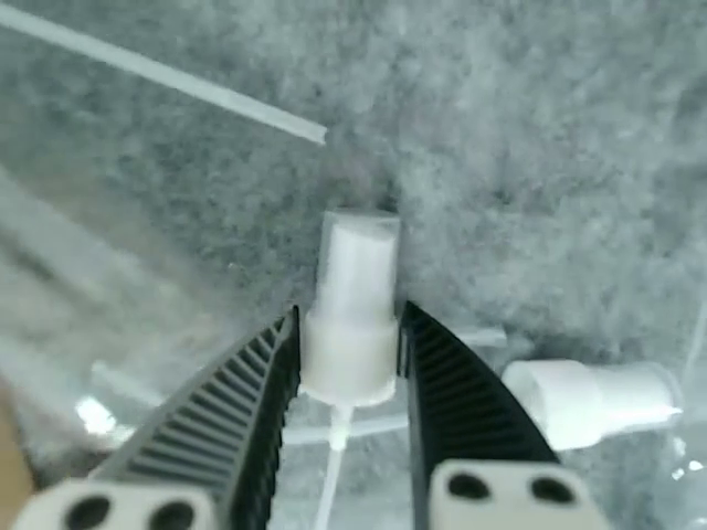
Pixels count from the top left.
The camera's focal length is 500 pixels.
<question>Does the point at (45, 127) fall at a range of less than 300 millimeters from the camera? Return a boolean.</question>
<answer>True</answer>
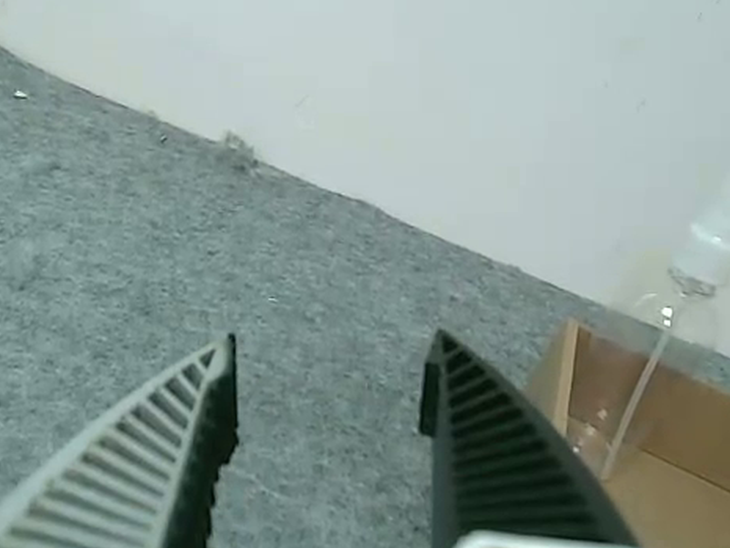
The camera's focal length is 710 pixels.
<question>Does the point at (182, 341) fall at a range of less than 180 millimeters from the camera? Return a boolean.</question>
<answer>False</answer>
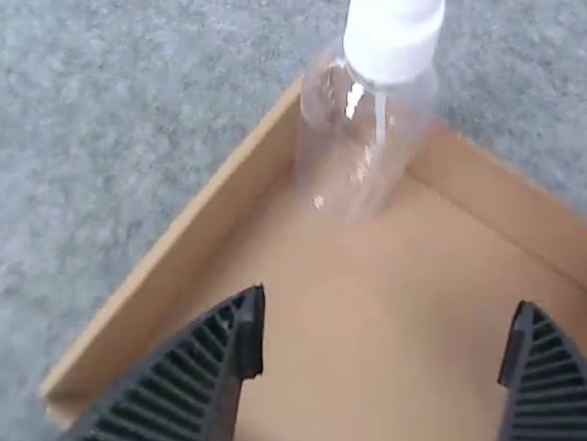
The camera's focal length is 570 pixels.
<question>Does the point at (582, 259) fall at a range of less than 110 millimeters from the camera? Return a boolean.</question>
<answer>False</answer>
